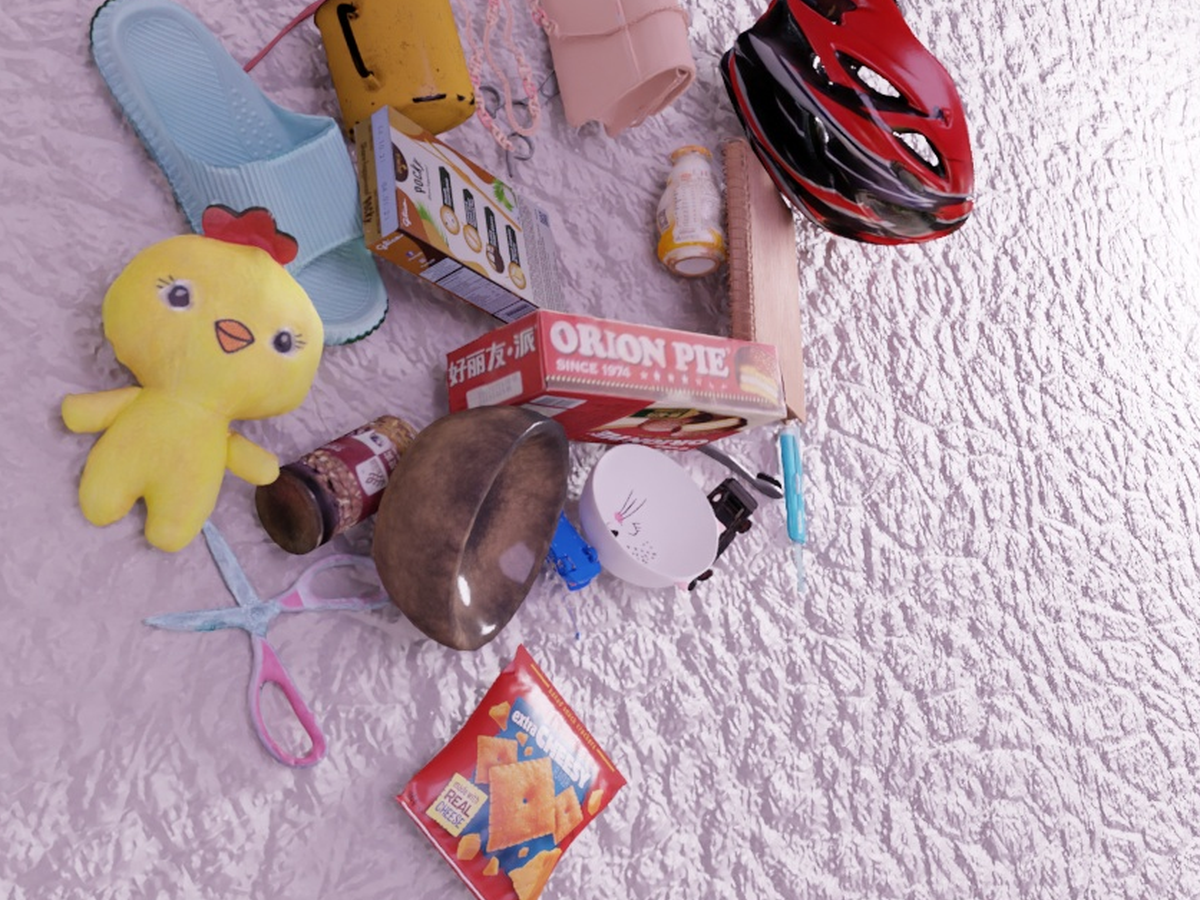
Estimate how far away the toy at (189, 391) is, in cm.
79.4
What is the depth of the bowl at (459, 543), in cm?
86.0
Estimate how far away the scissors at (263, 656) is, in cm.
82.8
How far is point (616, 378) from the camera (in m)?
0.932
